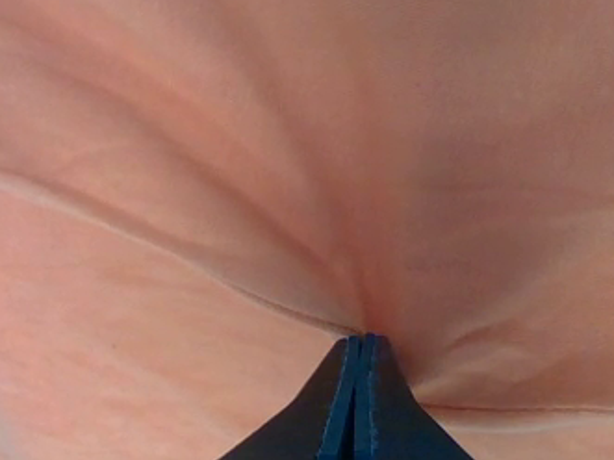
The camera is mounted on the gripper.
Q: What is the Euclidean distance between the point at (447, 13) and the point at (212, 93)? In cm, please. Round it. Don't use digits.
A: seven centimetres
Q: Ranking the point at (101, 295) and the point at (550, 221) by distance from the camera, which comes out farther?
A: the point at (101, 295)
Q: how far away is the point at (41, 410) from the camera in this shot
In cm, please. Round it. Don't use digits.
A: thirty-one centimetres
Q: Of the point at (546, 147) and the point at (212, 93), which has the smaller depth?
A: the point at (546, 147)
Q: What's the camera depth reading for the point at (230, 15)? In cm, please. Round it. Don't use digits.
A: eighteen centimetres
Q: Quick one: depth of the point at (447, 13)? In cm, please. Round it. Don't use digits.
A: sixteen centimetres
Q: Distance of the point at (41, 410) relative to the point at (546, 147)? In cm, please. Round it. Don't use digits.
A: twenty-four centimetres
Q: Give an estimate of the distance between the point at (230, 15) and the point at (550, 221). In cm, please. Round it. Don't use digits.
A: nine centimetres
